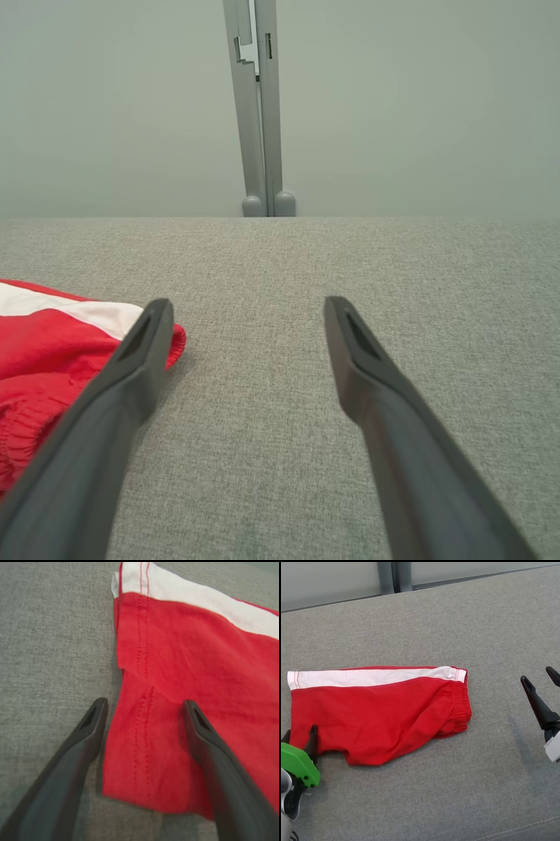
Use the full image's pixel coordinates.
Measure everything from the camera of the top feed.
Determine whether the grey metal post seen at (250, 116) or the spot at pixel (136, 481) is closer to the camera.
A. the grey metal post seen at (250, 116) B. the spot at pixel (136, 481)
B

Camera distance of the spot at pixel (13, 40)?
A. 11.0 inches B. 21.5 inches
B

Which would the camera see as farther away: the spot at pixel (432, 281) or the spot at pixel (99, 170)?
A. the spot at pixel (432, 281) B. the spot at pixel (99, 170)
B

